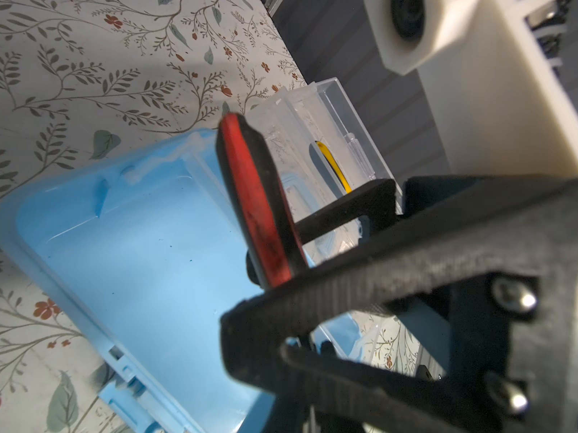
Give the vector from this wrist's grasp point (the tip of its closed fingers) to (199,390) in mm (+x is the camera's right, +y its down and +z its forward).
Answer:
(-83, 89, 123)

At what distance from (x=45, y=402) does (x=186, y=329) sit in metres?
0.09

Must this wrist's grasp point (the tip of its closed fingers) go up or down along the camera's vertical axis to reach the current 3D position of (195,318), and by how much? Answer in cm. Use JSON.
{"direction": "down", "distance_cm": 3.7}

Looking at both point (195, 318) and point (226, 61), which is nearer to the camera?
point (195, 318)

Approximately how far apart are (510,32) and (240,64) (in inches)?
15.54

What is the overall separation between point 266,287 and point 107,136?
24.8 cm

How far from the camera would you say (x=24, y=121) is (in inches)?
8.24

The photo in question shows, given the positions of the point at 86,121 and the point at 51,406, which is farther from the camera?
the point at 86,121

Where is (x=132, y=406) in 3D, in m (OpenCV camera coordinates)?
(-0.108, 0.125, 0.182)

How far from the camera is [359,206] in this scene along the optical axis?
111 millimetres

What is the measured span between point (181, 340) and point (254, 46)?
42.7cm

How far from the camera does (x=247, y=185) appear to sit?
0.225 feet

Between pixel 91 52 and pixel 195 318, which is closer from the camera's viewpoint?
pixel 195 318

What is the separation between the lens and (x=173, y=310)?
0.23 meters

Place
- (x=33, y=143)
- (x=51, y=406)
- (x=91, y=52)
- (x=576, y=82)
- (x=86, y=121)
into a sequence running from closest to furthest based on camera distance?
(x=51, y=406) < (x=33, y=143) < (x=86, y=121) < (x=91, y=52) < (x=576, y=82)

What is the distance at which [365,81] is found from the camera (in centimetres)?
49.1

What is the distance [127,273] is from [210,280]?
0.225 feet

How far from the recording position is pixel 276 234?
0.07 metres

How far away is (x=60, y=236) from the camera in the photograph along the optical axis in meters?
0.20

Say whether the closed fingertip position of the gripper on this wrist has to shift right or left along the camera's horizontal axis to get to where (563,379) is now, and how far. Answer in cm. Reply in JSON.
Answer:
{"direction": "right", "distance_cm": 4.5}

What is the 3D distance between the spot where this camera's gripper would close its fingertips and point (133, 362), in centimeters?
10.7

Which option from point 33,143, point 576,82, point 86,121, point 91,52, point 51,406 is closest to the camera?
point 51,406

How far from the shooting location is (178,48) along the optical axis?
0.32m

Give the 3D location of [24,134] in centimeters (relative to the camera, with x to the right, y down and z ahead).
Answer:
(-20.1, -5.9, 20.7)

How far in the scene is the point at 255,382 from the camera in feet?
0.20

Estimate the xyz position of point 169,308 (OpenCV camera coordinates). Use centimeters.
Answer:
(-10.3, 7.5, 22.3)

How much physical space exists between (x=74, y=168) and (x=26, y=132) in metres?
0.04
